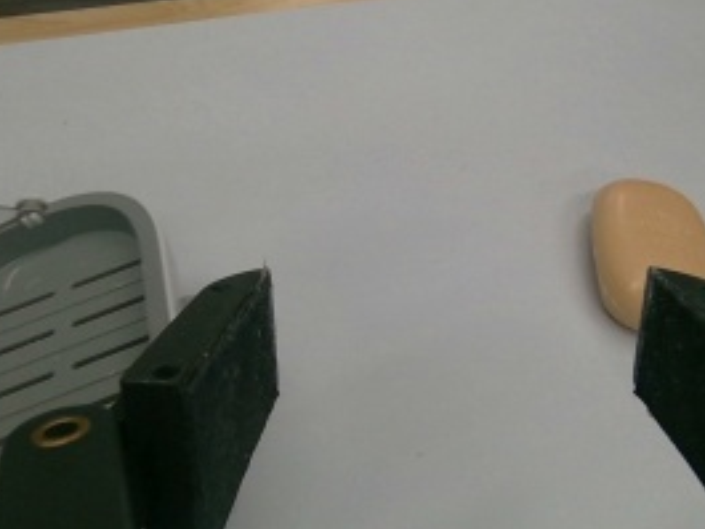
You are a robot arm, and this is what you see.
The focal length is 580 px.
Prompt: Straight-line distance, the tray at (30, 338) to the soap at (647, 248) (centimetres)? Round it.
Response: 24 cm

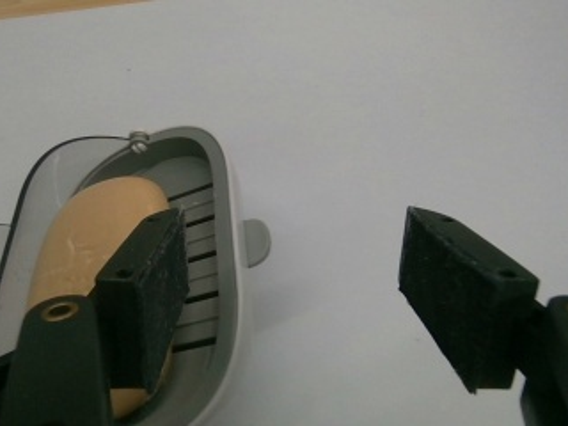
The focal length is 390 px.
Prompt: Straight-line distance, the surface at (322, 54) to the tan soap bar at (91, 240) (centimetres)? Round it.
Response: 25 cm

